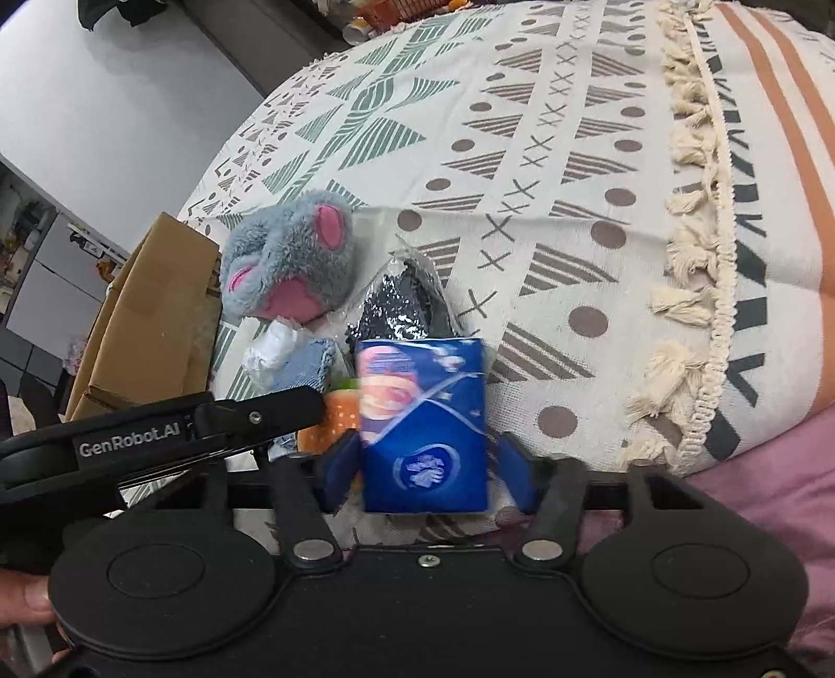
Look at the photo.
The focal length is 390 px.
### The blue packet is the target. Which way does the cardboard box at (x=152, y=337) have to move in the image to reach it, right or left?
Right.

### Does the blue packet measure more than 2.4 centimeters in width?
Yes.

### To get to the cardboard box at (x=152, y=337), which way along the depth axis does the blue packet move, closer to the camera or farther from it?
Farther.

